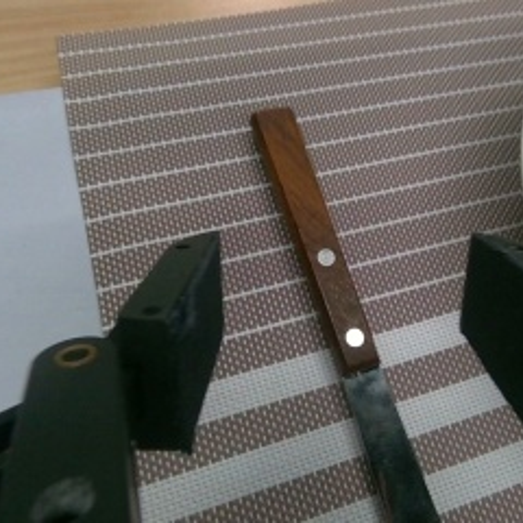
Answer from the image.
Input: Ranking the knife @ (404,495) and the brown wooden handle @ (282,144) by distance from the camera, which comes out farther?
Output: brown wooden handle
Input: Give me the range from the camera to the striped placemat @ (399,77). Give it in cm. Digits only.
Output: 20.1
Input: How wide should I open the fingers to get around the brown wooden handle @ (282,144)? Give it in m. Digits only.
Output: 0.013
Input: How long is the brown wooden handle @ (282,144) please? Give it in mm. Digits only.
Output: 98
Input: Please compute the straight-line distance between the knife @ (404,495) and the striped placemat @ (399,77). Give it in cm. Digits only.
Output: 16.0
